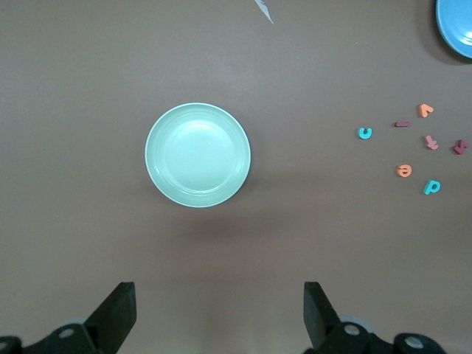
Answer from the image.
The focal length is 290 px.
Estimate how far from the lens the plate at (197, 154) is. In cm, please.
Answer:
roughly 55.8 centimeters
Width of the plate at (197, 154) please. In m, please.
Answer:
roughly 0.197 meters
